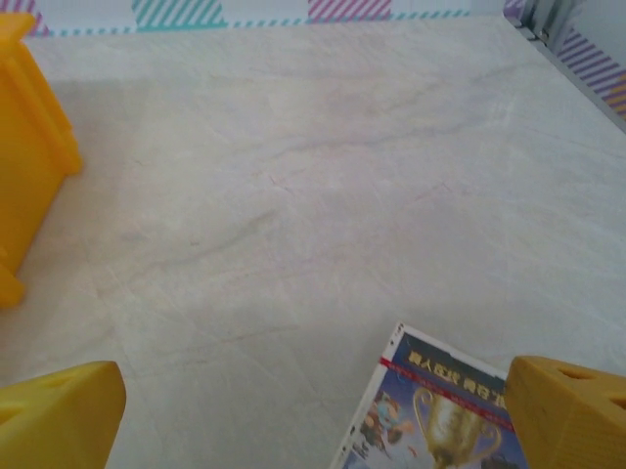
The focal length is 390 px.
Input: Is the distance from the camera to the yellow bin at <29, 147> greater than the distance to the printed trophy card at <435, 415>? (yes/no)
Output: yes
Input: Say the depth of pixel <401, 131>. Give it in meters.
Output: roughly 0.260 m
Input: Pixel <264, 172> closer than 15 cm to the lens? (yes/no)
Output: no
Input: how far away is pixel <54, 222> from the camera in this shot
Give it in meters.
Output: roughly 0.208 m
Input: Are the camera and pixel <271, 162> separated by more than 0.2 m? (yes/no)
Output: yes
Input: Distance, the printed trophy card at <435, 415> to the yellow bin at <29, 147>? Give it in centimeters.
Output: roughly 21.7 cm
